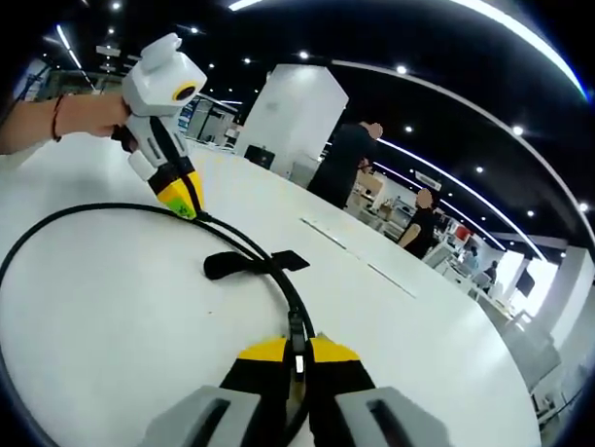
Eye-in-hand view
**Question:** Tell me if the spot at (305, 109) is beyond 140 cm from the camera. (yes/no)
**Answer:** Yes

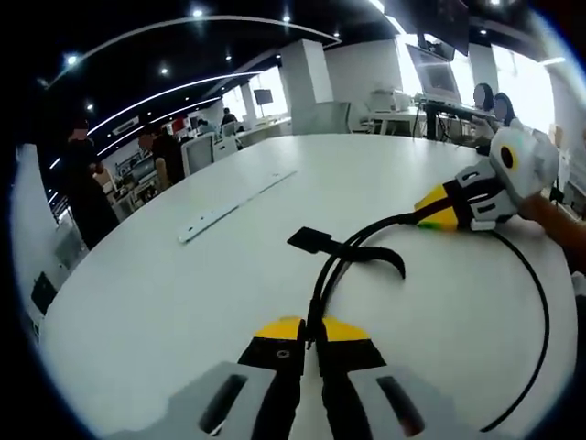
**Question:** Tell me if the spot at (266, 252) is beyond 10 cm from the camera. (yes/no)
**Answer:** Yes

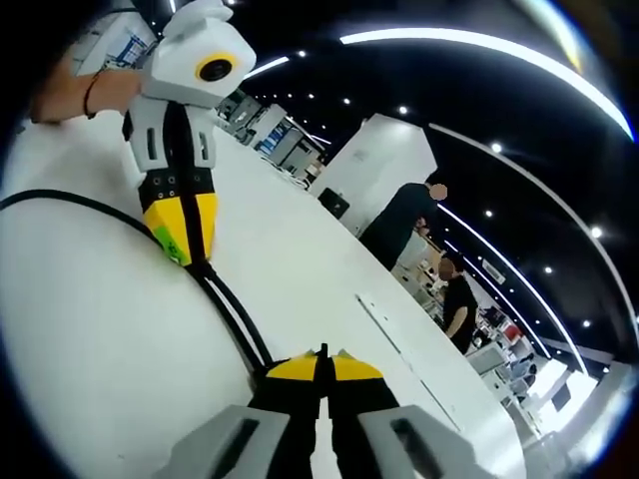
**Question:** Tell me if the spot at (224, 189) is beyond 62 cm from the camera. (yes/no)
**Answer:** No

